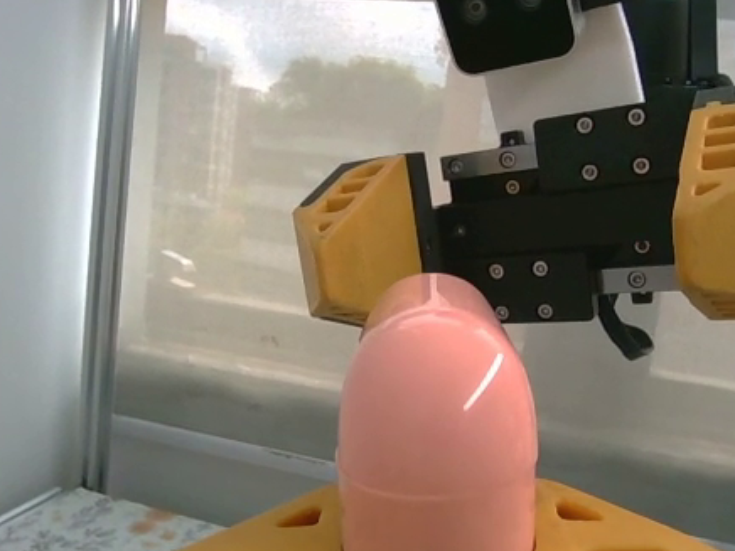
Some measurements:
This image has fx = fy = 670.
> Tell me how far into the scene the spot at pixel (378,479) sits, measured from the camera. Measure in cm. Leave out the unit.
6
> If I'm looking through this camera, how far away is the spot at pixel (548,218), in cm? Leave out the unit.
22
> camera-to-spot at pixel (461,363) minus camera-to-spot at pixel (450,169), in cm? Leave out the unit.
-17
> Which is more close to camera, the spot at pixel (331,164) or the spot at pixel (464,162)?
spot at pixel (464,162)
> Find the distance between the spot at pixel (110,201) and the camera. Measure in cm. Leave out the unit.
90
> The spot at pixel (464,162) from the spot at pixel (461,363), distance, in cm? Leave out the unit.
18
